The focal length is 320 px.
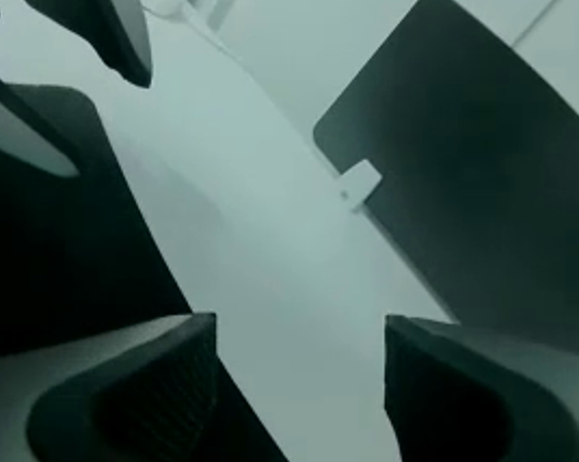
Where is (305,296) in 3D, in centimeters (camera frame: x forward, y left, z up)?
(30.1, -1.4, -6.0)

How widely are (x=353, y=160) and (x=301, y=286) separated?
183mm

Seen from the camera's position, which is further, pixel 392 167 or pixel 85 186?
pixel 392 167

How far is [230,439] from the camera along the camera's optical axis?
186 mm

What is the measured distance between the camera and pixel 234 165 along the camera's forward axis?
34.2 centimetres

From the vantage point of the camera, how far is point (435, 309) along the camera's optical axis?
40.3 cm

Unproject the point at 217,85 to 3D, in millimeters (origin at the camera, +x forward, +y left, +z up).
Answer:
(413, 102, 198)

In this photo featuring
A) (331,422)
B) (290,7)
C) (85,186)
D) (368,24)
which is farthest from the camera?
(290,7)

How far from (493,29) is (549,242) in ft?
0.968

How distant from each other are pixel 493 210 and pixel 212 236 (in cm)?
29.1

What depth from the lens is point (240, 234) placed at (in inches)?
11.68

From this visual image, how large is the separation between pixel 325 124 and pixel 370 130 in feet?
0.214

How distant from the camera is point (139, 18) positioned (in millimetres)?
135

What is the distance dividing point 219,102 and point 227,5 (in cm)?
34.3

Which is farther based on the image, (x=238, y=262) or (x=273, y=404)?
(x=238, y=262)

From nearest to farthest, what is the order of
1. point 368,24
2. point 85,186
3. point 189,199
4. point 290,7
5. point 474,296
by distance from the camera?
point 85,186, point 189,199, point 474,296, point 368,24, point 290,7

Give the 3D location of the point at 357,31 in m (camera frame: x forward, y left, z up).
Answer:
(0.453, -0.112, 0.317)

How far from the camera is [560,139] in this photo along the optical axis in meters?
0.260

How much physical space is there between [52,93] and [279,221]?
24.5cm

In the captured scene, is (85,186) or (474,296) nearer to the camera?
(85,186)

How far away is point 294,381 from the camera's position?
0.246m

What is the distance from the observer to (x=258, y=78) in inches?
23.05

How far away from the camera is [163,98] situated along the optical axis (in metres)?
0.334
